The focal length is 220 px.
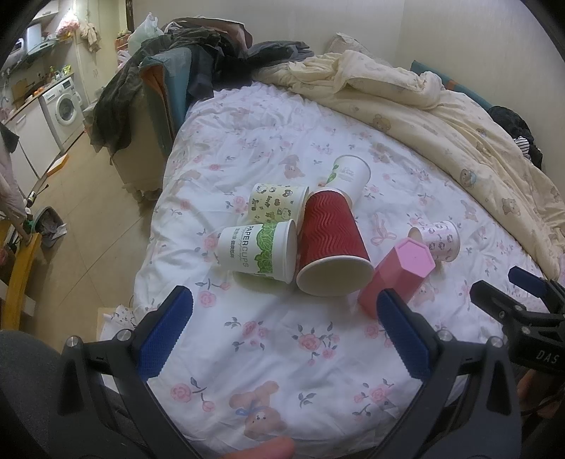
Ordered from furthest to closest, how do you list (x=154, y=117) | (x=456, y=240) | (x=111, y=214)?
(x=111, y=214) > (x=154, y=117) > (x=456, y=240)

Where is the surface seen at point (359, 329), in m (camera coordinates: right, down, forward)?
(0.089, 0.122, 0.226)

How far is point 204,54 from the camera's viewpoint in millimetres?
593

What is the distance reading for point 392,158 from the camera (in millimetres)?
463

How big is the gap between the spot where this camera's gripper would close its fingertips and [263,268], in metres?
0.096

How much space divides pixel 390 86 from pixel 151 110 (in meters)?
0.656

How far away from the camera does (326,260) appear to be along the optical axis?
200 millimetres

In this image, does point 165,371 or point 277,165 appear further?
point 277,165

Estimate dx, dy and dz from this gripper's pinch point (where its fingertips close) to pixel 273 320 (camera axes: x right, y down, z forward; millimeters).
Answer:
(-11, 70, 96)

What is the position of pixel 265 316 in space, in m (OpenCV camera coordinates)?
(-0.021, 0.099, 0.225)

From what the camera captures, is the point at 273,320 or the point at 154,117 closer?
the point at 273,320

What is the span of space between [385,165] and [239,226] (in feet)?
1.229

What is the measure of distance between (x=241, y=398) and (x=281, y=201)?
9.04 inches

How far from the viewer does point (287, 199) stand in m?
0.268

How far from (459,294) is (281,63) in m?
0.985

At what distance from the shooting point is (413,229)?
11.36 inches

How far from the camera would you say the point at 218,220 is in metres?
0.292

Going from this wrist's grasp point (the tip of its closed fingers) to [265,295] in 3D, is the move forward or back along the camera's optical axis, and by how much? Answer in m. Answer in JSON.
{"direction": "forward", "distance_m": 0.108}

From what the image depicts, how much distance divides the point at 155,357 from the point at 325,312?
0.691 feet

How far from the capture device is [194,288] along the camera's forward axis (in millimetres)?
222

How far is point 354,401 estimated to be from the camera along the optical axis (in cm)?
16.1

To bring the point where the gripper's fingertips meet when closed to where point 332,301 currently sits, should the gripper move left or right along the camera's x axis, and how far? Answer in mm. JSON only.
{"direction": "right", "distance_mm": 59}

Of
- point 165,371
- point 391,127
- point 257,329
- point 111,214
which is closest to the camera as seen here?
point 165,371

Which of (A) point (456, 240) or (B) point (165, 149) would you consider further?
(B) point (165, 149)

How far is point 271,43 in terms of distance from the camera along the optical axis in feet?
2.691

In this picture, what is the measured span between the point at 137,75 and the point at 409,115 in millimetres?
882

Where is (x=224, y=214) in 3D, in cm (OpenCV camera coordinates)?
(-8.5, -1.7, 30.2)
